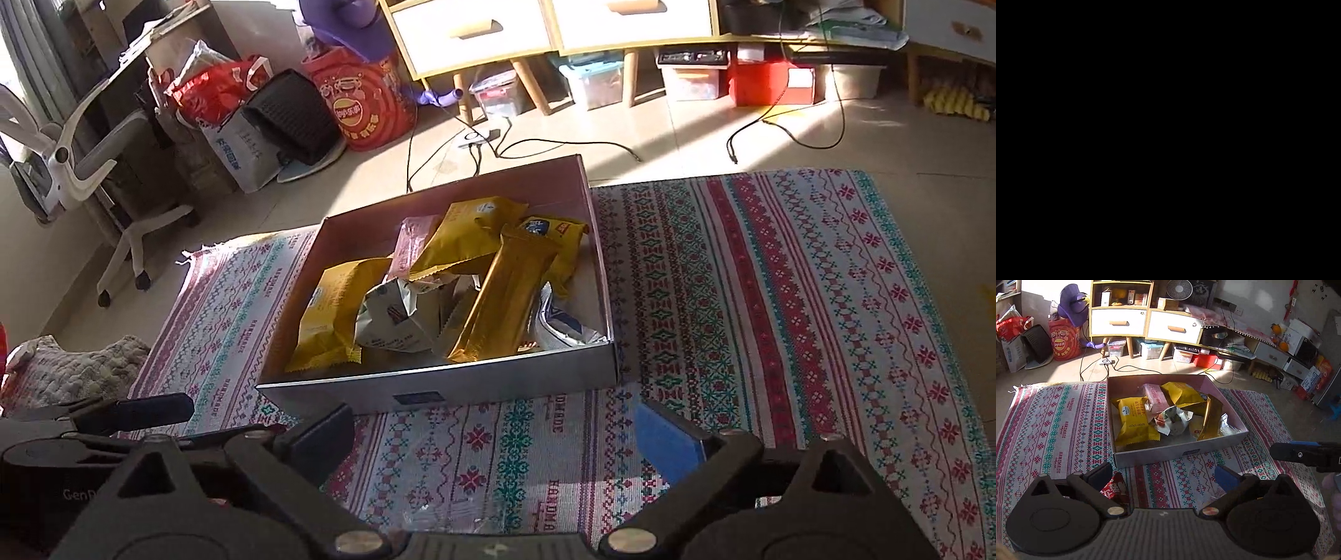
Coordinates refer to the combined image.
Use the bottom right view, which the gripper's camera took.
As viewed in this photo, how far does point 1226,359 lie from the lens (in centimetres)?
116.9

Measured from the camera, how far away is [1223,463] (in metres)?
0.284

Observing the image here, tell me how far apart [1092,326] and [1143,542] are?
1.177 metres

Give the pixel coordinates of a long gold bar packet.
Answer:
(1211, 418)

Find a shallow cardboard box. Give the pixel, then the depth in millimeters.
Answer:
(1179, 452), 256 millimeters

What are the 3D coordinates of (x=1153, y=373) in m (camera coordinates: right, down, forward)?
(-0.073, -0.368, 1.043)

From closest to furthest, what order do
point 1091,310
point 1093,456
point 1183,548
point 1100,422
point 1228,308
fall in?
1. point 1183,548
2. point 1093,456
3. point 1100,422
4. point 1091,310
5. point 1228,308

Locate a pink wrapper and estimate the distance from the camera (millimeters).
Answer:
[1156,398], 322 millimeters

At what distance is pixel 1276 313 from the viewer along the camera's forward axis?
1.018m

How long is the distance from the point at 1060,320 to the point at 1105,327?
36.0 centimetres

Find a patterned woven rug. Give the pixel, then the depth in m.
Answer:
[1060, 420], 0.278 m

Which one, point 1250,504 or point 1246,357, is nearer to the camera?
point 1250,504

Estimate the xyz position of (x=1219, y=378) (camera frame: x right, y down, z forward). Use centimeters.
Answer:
(44.1, -38.4, 117.2)

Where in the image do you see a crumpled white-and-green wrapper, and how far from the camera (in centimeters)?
(1175, 420), 28.4 centimeters

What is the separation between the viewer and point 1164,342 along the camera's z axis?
1096 millimetres

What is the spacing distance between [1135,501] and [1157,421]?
0.137 meters

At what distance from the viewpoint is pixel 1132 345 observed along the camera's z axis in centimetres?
109.1

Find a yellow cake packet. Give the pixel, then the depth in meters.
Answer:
(1134, 420), 0.256 meters

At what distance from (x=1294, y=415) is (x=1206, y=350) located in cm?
105.3

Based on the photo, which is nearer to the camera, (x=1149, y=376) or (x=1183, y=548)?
(x=1183, y=548)

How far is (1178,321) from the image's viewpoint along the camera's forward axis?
91.0 cm

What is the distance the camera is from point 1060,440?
0.828 feet

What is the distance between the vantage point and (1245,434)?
0.290 metres
